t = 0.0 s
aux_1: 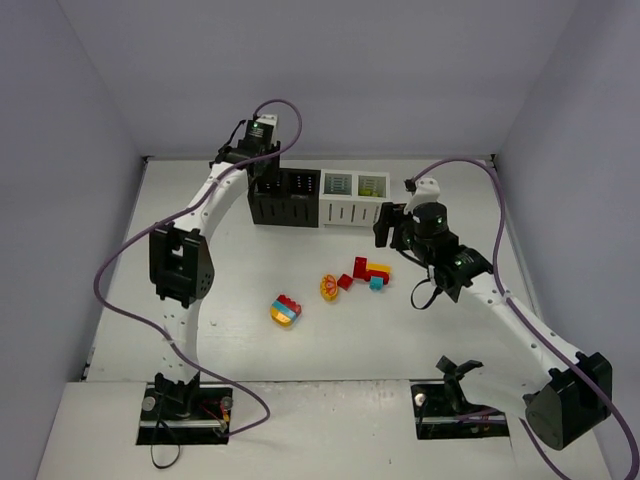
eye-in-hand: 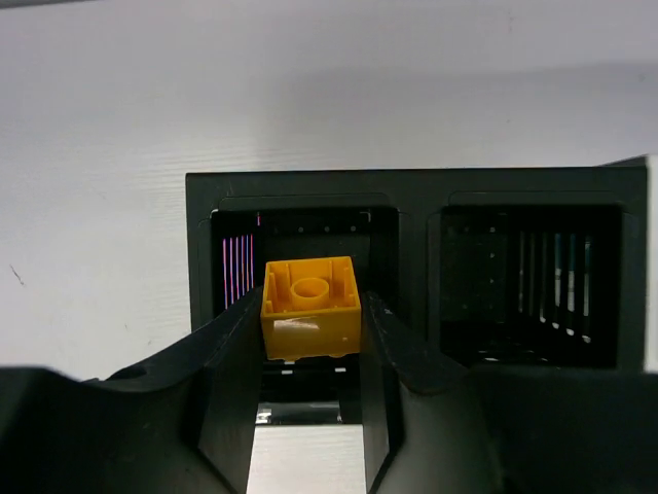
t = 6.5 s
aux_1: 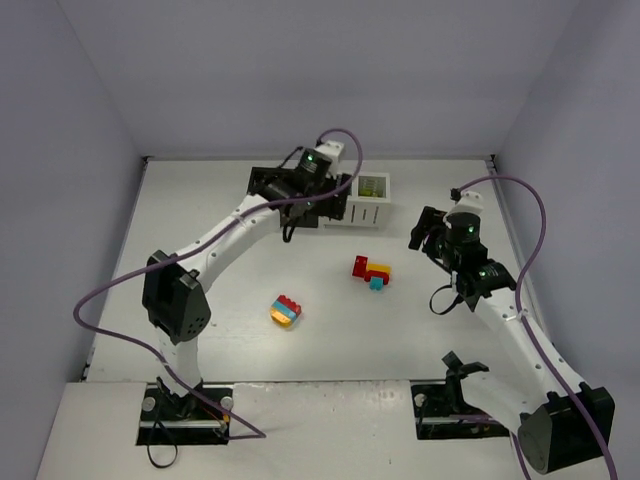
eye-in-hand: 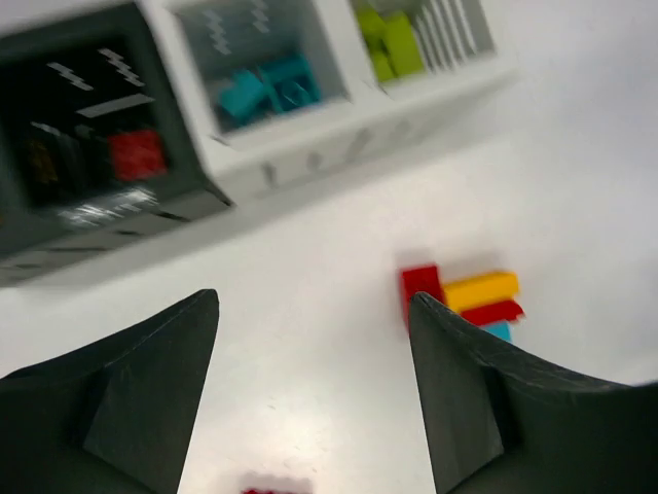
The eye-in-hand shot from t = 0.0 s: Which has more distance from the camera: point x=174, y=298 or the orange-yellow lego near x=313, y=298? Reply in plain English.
Point x=174, y=298.
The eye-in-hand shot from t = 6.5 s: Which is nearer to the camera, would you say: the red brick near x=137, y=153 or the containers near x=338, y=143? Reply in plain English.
Going with the containers.
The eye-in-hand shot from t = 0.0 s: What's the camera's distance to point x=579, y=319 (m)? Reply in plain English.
0.184 m from the camera.
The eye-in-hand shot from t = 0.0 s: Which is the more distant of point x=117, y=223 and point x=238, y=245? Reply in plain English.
My answer is point x=117, y=223.
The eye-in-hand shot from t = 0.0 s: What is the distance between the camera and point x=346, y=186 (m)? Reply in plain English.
About 0.162 m from the camera.
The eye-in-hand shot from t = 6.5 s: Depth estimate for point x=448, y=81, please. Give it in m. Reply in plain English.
About 0.221 m from the camera.
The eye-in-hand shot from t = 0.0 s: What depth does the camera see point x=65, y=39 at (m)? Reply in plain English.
The camera is 0.284 m from point x=65, y=39.
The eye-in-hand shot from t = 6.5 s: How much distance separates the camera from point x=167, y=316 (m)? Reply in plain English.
About 0.113 m.
